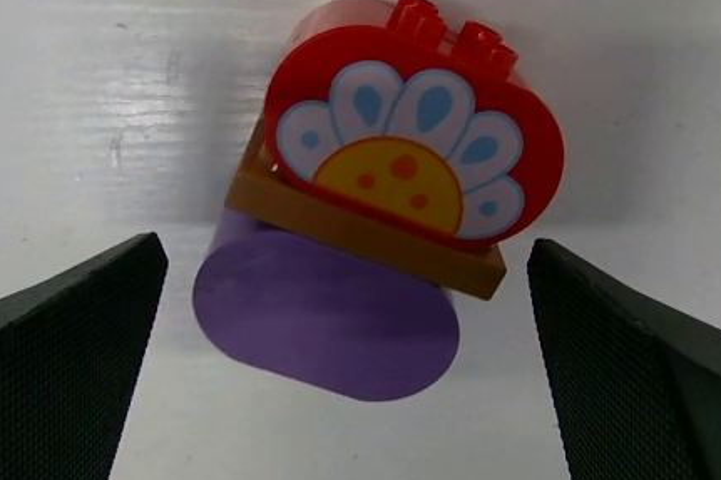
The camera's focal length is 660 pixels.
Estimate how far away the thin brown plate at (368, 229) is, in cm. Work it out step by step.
Physical span ≈ 6.3 cm
Edges: (241, 161), (490, 296)
Span in the image = √((490 − 241)² + (296 − 161)²) = 283 px
Distance = focal length × physical span ÷ span in the image = 660 × 6.3 ÷ 283 = 14.7 cm
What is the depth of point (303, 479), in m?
0.217
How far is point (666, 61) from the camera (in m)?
0.157
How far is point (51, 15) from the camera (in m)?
0.153
